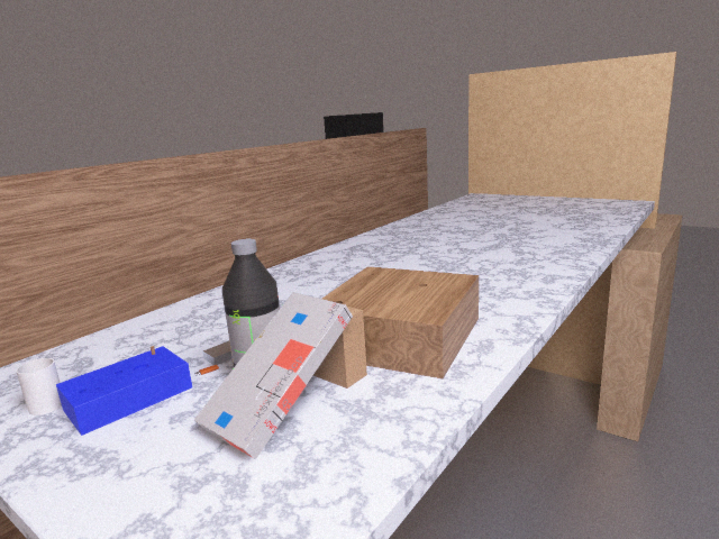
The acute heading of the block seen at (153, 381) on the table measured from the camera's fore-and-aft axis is 47°.
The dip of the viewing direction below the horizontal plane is 17°.
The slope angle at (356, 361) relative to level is 90°.
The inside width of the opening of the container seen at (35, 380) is 3.9 centimeters.
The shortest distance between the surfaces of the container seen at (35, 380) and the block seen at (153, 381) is 1.0 centimeters.
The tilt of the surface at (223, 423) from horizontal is 31°.
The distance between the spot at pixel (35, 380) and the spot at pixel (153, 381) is 13.9 centimeters.
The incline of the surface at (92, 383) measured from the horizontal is 0°.
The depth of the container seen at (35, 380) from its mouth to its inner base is 5.5 centimeters.
